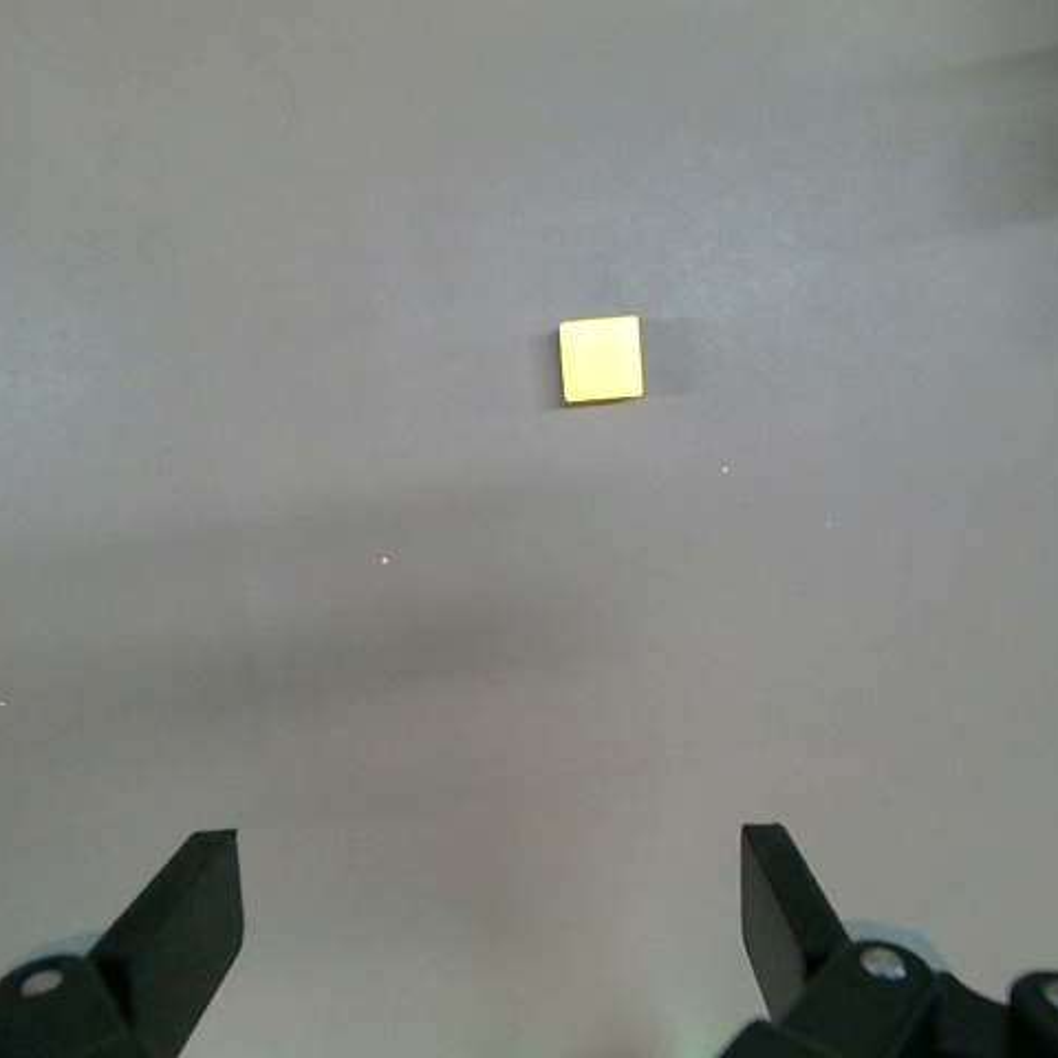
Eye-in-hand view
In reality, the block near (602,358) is 5 cm wide.
